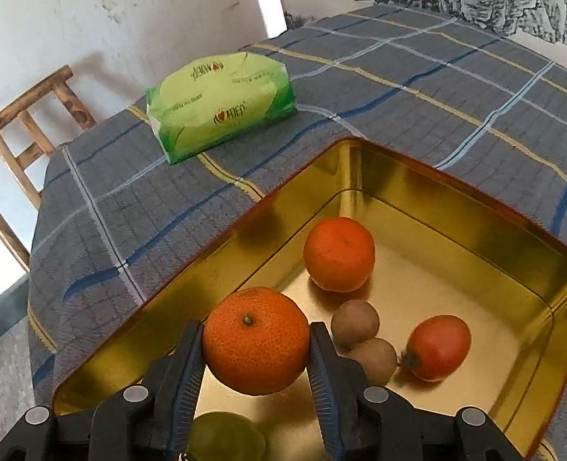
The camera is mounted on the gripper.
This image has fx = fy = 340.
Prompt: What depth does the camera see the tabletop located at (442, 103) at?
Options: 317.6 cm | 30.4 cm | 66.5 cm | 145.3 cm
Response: 30.4 cm

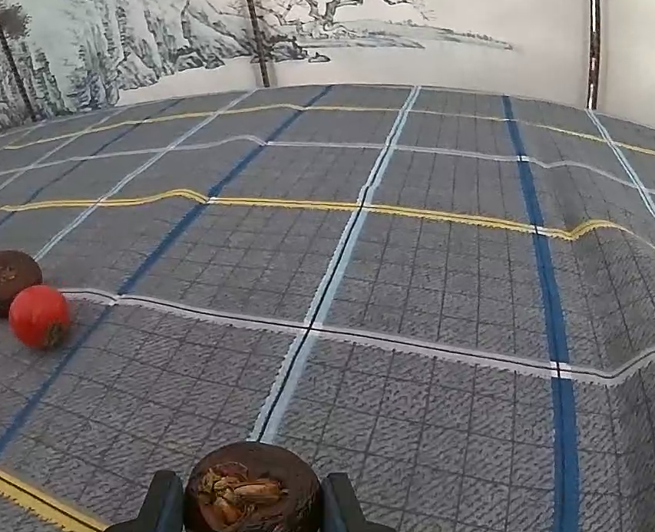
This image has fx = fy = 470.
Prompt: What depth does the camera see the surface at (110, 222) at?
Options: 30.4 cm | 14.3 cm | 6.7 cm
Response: 30.4 cm

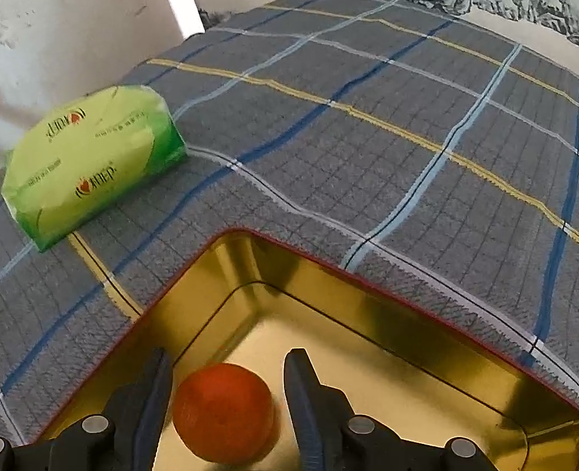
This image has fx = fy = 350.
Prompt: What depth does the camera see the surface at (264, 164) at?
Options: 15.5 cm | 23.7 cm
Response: 23.7 cm

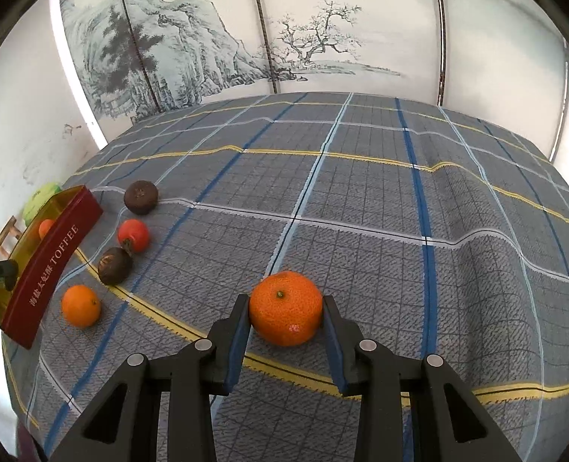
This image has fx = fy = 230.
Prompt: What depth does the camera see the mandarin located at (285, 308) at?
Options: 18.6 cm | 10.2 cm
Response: 10.2 cm

